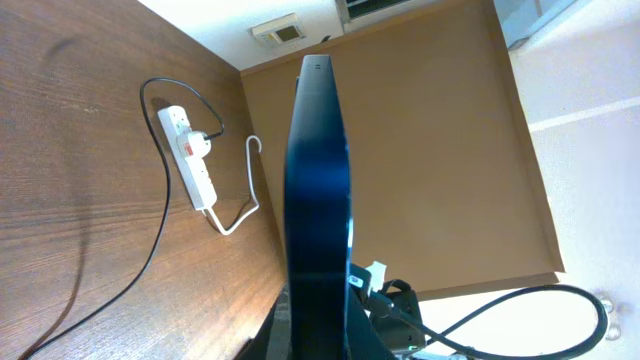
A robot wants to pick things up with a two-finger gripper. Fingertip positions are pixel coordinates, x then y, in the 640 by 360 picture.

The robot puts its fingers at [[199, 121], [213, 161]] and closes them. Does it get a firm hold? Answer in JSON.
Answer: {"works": true}

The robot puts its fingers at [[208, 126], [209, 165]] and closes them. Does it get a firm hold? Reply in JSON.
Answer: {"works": true}

